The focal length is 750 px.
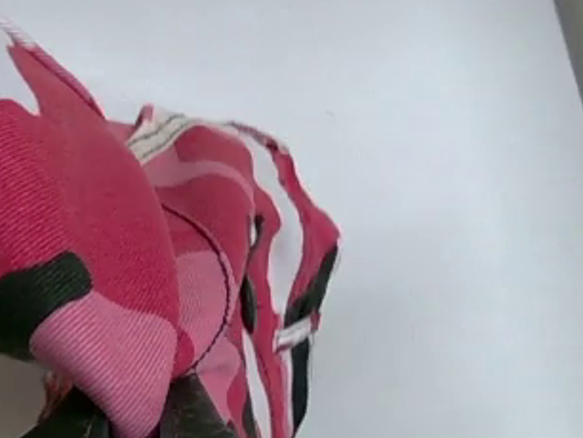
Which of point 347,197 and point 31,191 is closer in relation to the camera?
point 31,191

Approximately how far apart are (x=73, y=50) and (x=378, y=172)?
21.9cm

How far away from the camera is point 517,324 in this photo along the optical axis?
0.572m

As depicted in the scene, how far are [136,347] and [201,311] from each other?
0.032 m

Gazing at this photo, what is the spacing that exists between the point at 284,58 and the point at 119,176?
14.24 inches

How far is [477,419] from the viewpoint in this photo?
52.8cm

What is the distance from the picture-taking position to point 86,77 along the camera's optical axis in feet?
1.332

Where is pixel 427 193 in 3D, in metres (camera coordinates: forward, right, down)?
(0.544, 0.093, -0.017)

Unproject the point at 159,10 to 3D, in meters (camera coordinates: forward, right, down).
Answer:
(0.444, -0.078, -0.122)

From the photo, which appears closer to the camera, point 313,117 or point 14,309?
point 14,309

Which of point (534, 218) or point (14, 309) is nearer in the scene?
point (14, 309)

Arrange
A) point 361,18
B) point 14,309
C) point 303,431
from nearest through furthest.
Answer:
point 14,309 < point 303,431 < point 361,18

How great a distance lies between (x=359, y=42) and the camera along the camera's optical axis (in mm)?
536

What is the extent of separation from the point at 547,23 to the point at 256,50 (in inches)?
11.97

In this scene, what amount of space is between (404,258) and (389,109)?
104 millimetres

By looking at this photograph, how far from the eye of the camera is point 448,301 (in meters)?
0.535

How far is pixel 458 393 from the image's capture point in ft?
1.714

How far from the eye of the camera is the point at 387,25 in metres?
0.556

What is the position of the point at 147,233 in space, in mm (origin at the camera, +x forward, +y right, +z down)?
(140, -27, 3)

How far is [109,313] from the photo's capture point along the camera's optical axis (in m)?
0.122

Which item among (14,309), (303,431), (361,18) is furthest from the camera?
(361,18)

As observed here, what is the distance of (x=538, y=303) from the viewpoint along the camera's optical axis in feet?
1.940
